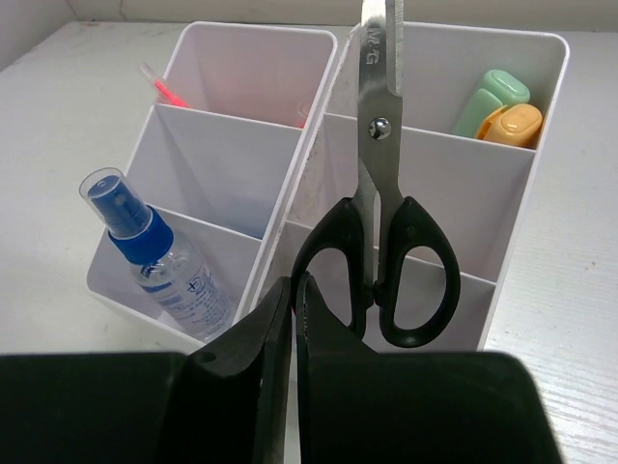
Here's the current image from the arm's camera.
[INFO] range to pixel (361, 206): 12.9 cm
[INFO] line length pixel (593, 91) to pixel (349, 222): 32.8 cm
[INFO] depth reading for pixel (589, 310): 21.8 cm
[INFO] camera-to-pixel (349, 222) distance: 13.1 cm
